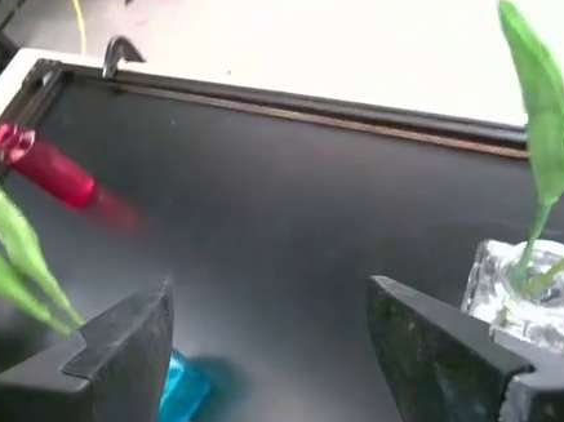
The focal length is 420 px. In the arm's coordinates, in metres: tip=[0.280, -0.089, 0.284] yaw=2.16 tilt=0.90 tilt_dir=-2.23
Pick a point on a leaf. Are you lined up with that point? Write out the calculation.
Leaf: pixel (536, 67)
Where the gripper would land if it went straight down: (379, 394)
Error right in the image ≈ 0.086 m
Error up in the image ≈ 0.080 m
Image right, in the arm's axes = (cos(yaw), sin(yaw)) = (cos(2.16), sin(2.16)) = (-0.556, 0.831)
Image up, in the arm's axes = (-sin(yaw), cos(yaw)) = (-0.831, -0.556)
Move = error right × image right + error up × image up = 0.086 × (-0.556, 0.831) + 0.080 × (-0.831, -0.556) = (-0.114, 0.027) m
Goal = tip + move = (0.280, -0.089) + (-0.114, 0.027) = (0.166, -0.062) m
Length of the move = √((-0.114)² + 0.027²) = 0.117 m
Lined up (within 0.02 m)? 0.117 ≥ 0.02, so no
